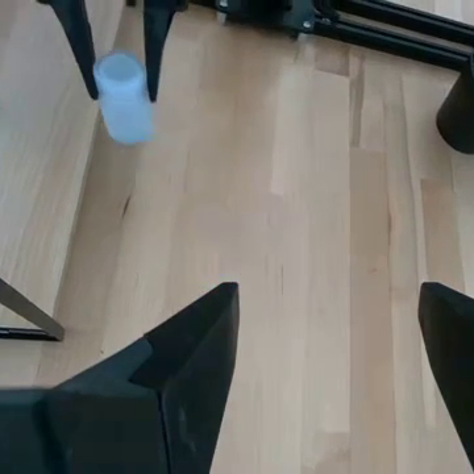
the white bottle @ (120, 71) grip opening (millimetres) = 31
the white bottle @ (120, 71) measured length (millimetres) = 65
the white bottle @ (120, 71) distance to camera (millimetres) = 262
